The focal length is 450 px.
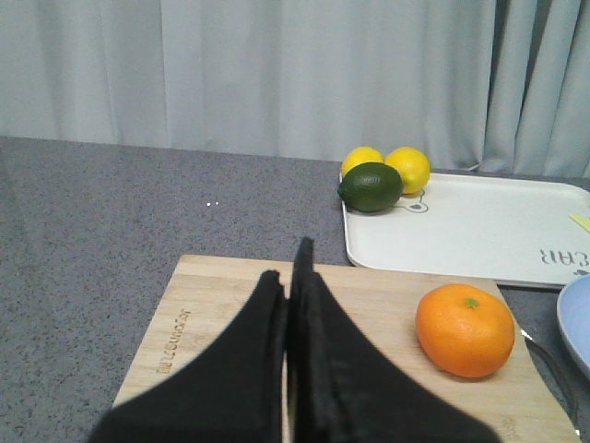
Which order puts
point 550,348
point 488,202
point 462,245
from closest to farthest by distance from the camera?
point 550,348
point 462,245
point 488,202

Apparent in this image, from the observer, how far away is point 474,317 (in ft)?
1.140

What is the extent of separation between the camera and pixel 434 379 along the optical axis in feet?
1.180

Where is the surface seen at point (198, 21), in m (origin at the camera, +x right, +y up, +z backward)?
(-0.143, 0.264, -0.671)

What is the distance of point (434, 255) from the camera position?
53.6cm

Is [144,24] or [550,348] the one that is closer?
[550,348]

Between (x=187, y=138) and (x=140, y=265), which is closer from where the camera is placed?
(x=140, y=265)

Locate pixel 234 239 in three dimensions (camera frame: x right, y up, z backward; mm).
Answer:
(-73, -46, -541)

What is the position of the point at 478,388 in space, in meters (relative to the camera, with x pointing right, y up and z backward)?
(0.143, -0.146, -0.355)

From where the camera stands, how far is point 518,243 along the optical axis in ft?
1.877

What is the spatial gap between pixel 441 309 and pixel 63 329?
0.323 metres

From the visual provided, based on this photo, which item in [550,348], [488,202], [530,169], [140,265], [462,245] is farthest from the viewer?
[530,169]

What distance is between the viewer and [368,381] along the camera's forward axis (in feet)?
0.233

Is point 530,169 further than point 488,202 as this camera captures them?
Yes

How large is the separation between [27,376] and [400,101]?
599mm

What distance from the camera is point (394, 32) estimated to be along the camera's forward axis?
0.664 meters

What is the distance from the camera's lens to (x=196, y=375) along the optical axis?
71 millimetres

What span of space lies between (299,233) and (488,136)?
388mm

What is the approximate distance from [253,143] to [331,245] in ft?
0.973

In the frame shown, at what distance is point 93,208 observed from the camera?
1.926ft

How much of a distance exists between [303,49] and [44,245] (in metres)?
0.442

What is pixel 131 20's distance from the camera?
2.208ft

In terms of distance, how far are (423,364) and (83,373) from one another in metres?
0.274
